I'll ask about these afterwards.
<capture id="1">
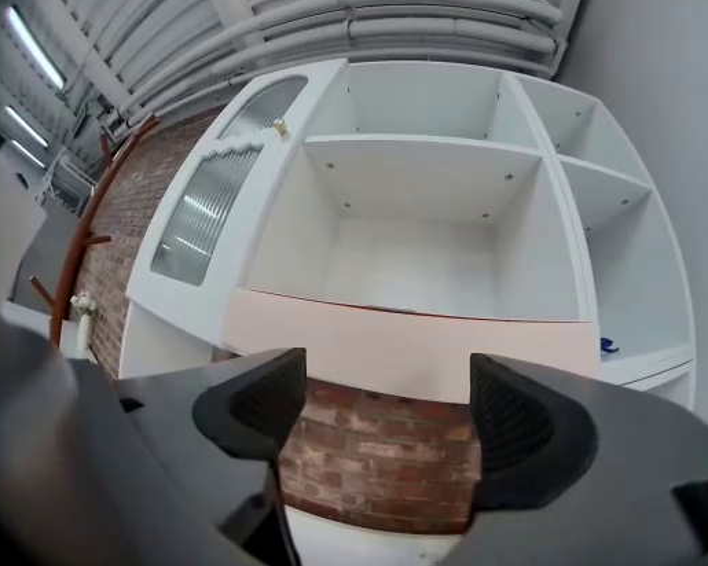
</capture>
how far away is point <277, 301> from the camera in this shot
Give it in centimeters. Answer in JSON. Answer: {"estimate_cm": 20.5}
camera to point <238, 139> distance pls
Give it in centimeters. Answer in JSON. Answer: {"estimate_cm": 31.8}
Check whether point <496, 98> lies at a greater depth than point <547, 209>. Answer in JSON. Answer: {"estimate": true}
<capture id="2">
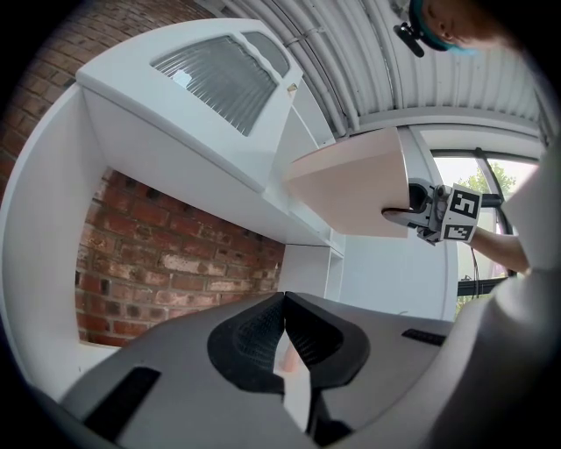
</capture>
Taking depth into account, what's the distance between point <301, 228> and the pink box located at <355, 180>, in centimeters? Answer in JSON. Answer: {"estimate_cm": 19.0}
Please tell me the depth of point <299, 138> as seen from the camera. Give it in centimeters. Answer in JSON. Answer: {"estimate_cm": 41.4}
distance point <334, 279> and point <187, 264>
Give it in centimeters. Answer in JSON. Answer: {"estimate_cm": 71.4}
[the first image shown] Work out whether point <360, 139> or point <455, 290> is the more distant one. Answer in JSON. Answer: {"estimate": "point <455, 290>"}
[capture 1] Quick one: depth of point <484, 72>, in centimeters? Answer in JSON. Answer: {"estimate_cm": 27.3}
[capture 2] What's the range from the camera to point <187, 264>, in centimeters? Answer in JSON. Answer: {"estimate_cm": 36.4}
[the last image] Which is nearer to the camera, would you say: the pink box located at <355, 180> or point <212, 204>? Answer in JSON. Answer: {"estimate": "pink box located at <355, 180>"}
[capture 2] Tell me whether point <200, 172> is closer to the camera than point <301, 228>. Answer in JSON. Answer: {"estimate": true}
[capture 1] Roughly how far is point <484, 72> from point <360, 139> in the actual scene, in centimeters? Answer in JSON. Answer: {"estimate_cm": 39.3}
